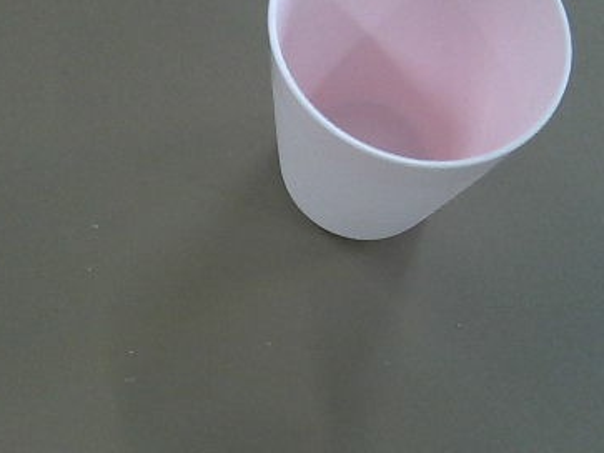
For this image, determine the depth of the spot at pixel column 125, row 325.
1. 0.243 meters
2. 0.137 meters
1. 0.243 meters
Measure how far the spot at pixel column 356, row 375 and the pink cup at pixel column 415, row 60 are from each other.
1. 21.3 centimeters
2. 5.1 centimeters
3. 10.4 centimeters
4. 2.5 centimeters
3. 10.4 centimeters
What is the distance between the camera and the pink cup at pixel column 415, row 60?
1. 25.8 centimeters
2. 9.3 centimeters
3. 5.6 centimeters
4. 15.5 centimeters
1. 25.8 centimeters
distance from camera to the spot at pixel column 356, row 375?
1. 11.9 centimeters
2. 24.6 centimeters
2. 24.6 centimeters
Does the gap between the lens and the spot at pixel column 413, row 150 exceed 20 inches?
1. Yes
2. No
2. No
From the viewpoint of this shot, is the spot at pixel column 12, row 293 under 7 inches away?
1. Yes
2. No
2. No
